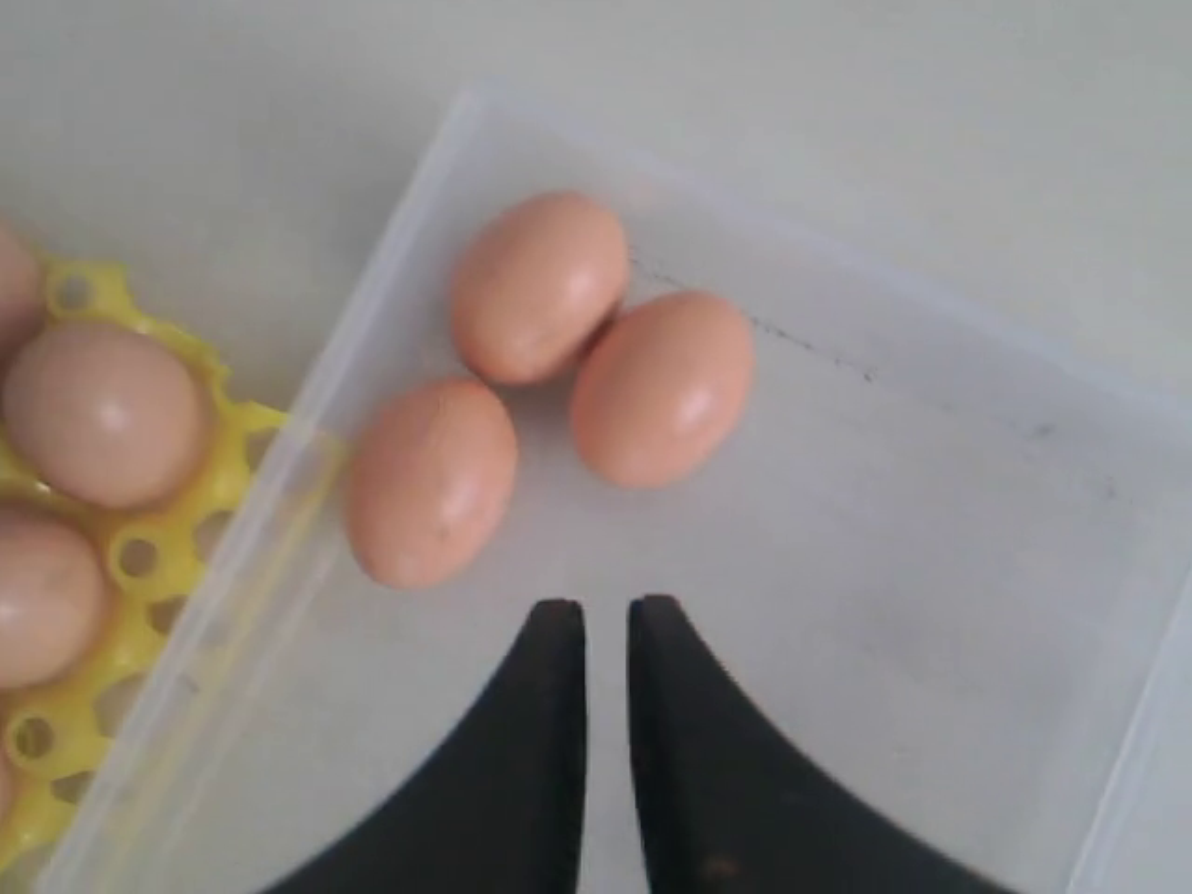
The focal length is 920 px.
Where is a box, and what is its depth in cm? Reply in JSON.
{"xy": [928, 554], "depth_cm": 26.9}
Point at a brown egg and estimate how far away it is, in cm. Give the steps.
Position in the image: (433, 474)
Edges: (432, 382), (432, 583)
Size in the image = 583 - 382 = 201 px
Real size ~ 5.3 cm
Depth = focal length * real size / size in the image = 920 * 5.3 / 201 = 24.3 cm
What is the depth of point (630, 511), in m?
0.271
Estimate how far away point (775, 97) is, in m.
0.292
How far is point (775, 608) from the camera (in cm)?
26.6
